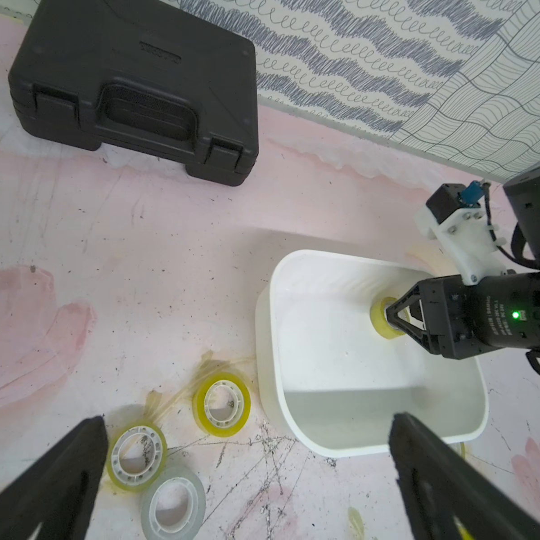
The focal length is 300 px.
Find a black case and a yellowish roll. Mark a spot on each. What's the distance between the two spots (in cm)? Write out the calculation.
Black case: pixel (126, 74), depth ≈ 29.5 cm
Yellowish roll: pixel (228, 381), depth ≈ 26.8 cm
Offset across the image ≈ 28.8 cm
Depth offset = 29.5 - 26.8 = 2.7 cm
Distance = sqrt(offset across the image^2 + depth offset^2) = sqrt(28.8^2 + 2.7^2) = 28.9 cm
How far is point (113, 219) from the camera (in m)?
0.302
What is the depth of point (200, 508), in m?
0.224
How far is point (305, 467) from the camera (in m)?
0.280
